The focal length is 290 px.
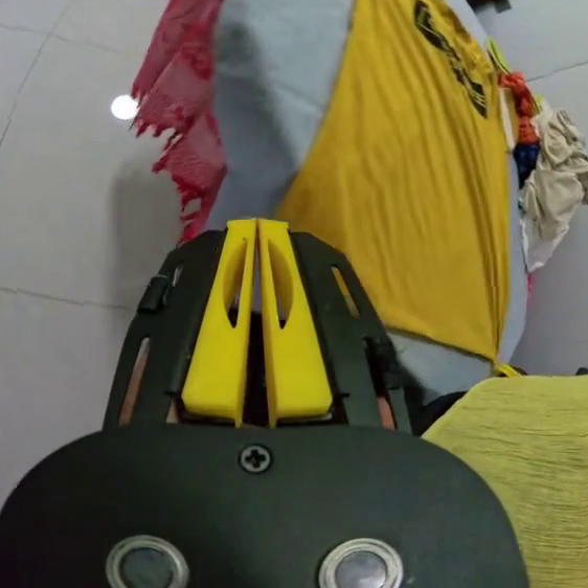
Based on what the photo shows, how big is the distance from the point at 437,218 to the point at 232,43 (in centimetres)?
31.0

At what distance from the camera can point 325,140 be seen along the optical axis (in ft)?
0.732

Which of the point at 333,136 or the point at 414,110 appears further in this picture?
the point at 414,110

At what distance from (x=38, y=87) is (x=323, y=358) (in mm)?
1145

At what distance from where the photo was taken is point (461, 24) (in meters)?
0.472

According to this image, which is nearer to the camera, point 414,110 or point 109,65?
point 414,110

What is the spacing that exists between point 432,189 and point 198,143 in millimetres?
294

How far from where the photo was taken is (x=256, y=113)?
0.678 ft

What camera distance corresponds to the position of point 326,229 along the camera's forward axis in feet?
0.769

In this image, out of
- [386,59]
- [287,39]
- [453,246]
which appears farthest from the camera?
[453,246]

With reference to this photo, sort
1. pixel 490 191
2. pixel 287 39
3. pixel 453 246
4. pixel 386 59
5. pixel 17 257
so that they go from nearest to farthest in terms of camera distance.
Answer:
pixel 287 39
pixel 386 59
pixel 453 246
pixel 490 191
pixel 17 257

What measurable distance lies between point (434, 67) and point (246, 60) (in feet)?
1.249

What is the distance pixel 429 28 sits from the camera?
14.72 inches

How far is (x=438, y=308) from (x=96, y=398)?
3.248 ft

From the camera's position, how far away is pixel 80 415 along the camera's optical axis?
2.572ft

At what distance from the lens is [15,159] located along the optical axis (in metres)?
0.564

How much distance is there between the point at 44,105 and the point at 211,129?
0.865 metres

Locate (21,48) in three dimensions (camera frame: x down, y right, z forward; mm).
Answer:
(-774, -911, 464)

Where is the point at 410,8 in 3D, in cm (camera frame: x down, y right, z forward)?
(-47.6, 23.1, 33.7)

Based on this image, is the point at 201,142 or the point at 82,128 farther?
the point at 82,128

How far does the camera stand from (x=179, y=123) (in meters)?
0.362

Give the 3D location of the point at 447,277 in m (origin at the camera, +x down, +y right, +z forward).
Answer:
(-0.014, 0.205, 0.371)

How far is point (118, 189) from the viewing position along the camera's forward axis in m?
0.779
